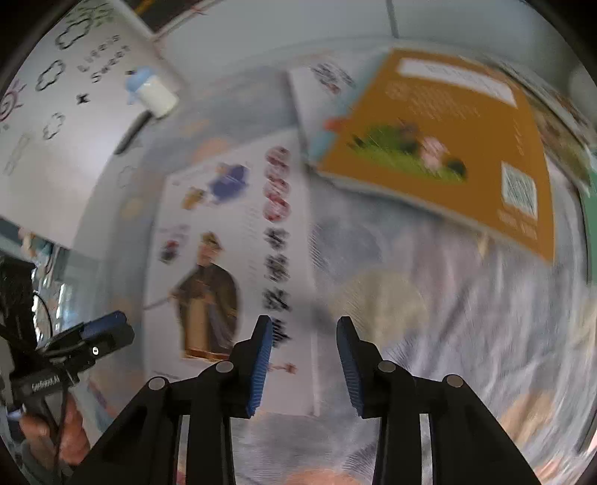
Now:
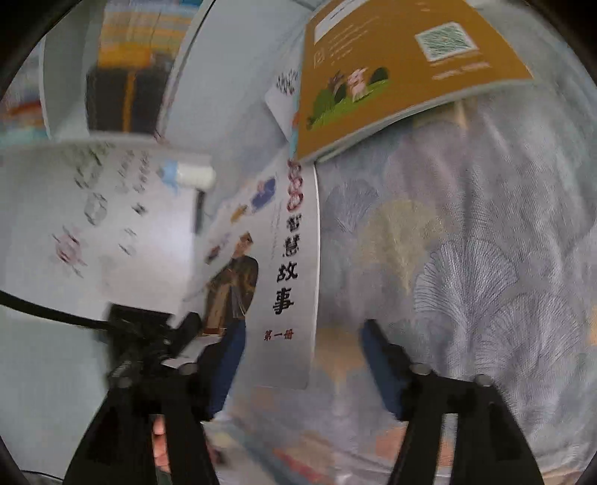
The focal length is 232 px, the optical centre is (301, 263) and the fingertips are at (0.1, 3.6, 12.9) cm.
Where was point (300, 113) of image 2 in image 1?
[346, 124]
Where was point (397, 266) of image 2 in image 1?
[369, 333]
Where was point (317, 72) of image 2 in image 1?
[388, 102]
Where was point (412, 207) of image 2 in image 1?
[408, 290]
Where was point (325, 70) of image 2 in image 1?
[399, 108]
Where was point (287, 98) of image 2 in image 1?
[324, 93]
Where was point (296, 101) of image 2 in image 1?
[342, 106]
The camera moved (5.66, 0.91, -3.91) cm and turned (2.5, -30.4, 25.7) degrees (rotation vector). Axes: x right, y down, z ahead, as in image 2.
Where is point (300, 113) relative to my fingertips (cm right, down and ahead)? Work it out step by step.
Same point in image 1: (346, 124)
Lens distortion: noticeable, but triangulation still works here
Corrected for the turn = (346, 124) rotated by (-2.5, 30.4, -25.7) degrees = (410, 76)
Shift in x = 410 − 300 = 110 px
Pixels from centre = 410 − 301 = 109 px
Depth = (focal length × move right − pixels from centre × move ahead) ÷ shift = (232 × 5.66 − 109 × (-3.91)) ÷ 110 = (1313.12 − (-426.19)) ÷ 110 = 1739.31 ÷ 110 = 15.8 cm
Right of the camera ≈ -0.1 cm
Down from the camera ≈ -12.1 cm
From the fingertips = (right, down, depth) − fingertips = (-0.1, -12.1, 15.8) − (0.1, 3.6, 12.9) = (-0.2, -15.7, 2.9) cm
Between the fingers? no
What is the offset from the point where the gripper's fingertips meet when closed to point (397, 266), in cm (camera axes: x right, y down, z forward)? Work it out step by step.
Same point in image 1: (369, 333)
Lens distortion: small
Corrected for the turn = (369, 333) rotated by (-2.5, 30.4, -25.7) degrees = (591, 288)
Shift in x = 591 − 397 = 194 px
Pixels from centre = 591 − 301 = 290 px
Depth = (focal length × move right − pixels from centre × move ahead) ÷ shift = (232 × 5.66 − 290 × (-3.91)) ÷ 194 = (1313.12 − (-1133.9)) ÷ 194 = 2447.02 ÷ 194 = 12.6 cm
Right of the camera ≈ 5.6 cm
Down from the camera ≈ 0.1 cm
From the fingertips = (right, down, depth) − fingertips = (5.6, 0.1, 12.6) − (0.1, 3.6, 12.9) = (5.5, -3.5, -0.3) cm
Between the fingers? no
